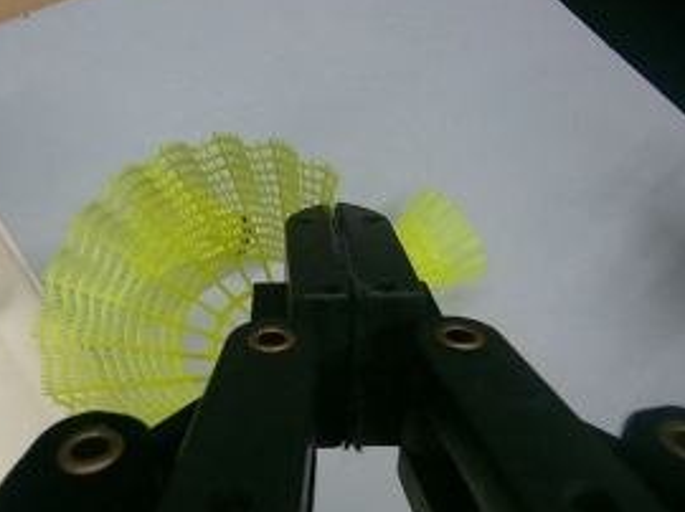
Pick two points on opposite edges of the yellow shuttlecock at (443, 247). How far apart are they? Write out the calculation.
True size ≈ 5.5 cm
Opposite edges: (416, 197), (461, 279)
Apparent size = sqrt((461 - 416)^2 + (279 - 197)^2) = 94 px
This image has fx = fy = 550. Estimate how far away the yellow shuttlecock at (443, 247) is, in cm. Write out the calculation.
Depth = focal length * true size / apparent size = 550 * 5.5 / 94 = 32.2 cm
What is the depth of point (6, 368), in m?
0.285
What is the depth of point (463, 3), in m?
0.465
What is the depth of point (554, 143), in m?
0.427
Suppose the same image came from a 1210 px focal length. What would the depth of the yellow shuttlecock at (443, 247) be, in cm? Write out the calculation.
Depth = focal length * true size / apparent size = 1210 * 5.5 / 94 = 70.8 cm
